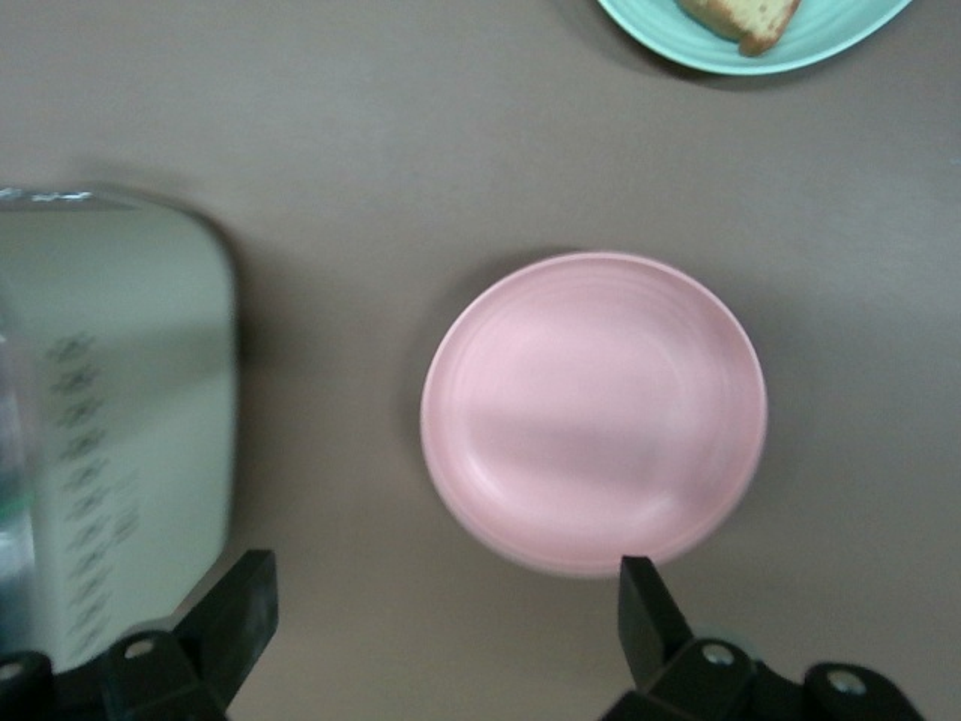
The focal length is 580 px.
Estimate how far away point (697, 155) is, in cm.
32.1
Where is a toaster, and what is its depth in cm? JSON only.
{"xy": [113, 436], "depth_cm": 24.2}
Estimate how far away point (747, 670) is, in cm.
10.0
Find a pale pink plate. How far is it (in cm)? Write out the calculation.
Position in the image: (592, 413)
Opposite edges: (421, 415), (766, 415)
Size in the image = 766 - 421 = 345 px
Real size ~ 20.3 cm
Distance from the camera = focal length * real size / size in the image = 580 * 20.3 / 345 = 34.1 cm
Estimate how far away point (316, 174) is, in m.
0.335
